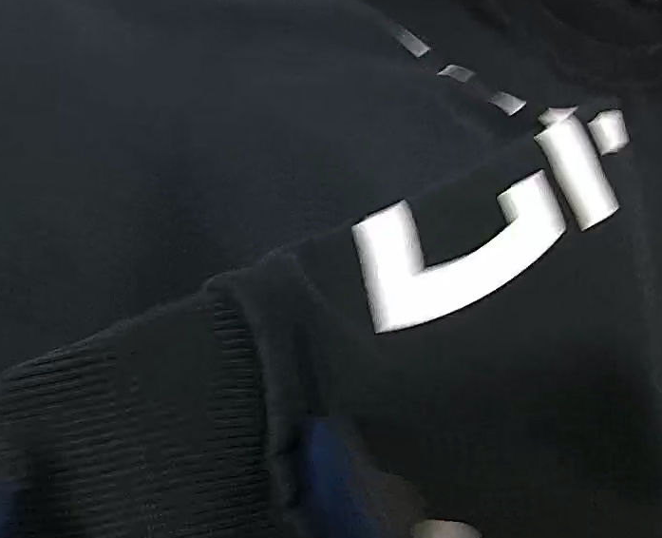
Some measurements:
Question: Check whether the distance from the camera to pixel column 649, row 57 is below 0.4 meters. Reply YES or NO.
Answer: YES

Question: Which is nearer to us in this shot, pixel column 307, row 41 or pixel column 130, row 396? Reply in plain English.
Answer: Checking pixel column 307, row 41 against pixel column 130, row 396, the one with less depth is pixel column 130, row 396.

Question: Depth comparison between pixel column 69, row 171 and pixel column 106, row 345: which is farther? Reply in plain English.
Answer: Measured from the camera, the farther of pixel column 69, row 171 and pixel column 106, row 345 is pixel column 69, row 171.

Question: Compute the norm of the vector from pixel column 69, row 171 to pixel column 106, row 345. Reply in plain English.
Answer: The Euclidean distance from pixel column 69, row 171 to pixel column 106, row 345 measures 0.059 meters.

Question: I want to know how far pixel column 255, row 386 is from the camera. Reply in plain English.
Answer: The depth of pixel column 255, row 386 is 0.117 meters.

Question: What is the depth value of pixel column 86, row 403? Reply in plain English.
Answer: From the lens, pixel column 86, row 403 is about 0.107 meters away.

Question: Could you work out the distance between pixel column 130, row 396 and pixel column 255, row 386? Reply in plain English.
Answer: From pixel column 130, row 396 to pixel column 255, row 386 it is 0.025 meters.

